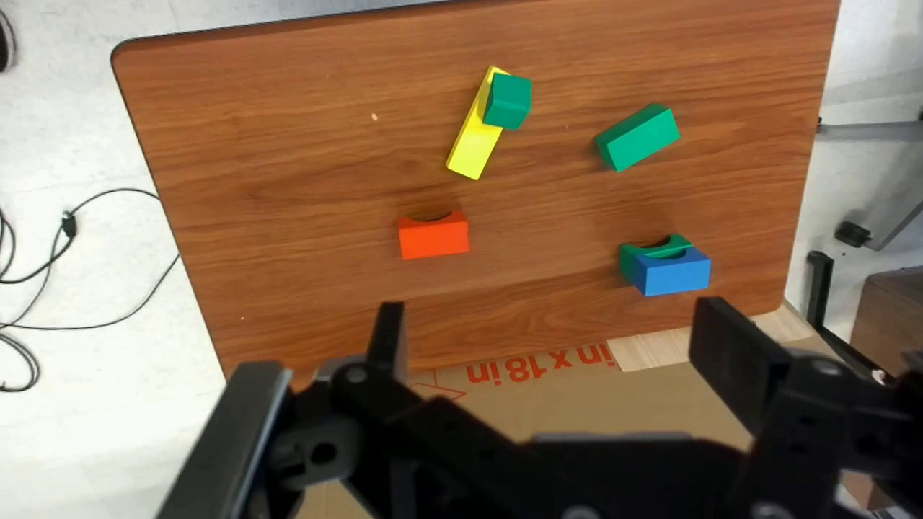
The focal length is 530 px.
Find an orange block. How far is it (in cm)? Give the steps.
Position in the image: (433, 238)
Opposite edges: (399, 240), (468, 231)
Apparent size = √((468 − 399)² + (240 − 231)²) = 70 px
Actual size ≈ 6.1 cm
Depth = focal length × actual size ÷ apparent size = 530 × 6.1 ÷ 70 = 46.2 cm
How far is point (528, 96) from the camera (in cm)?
39.2
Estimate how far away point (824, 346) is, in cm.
52.2
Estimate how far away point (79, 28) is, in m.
0.997
